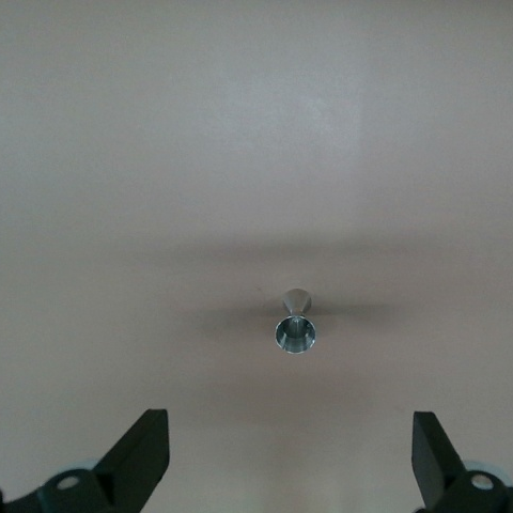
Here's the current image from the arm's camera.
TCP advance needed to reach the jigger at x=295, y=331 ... 33 cm
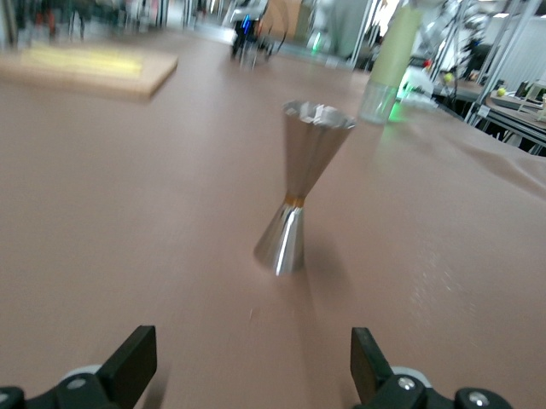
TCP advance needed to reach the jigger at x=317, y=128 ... 3 cm
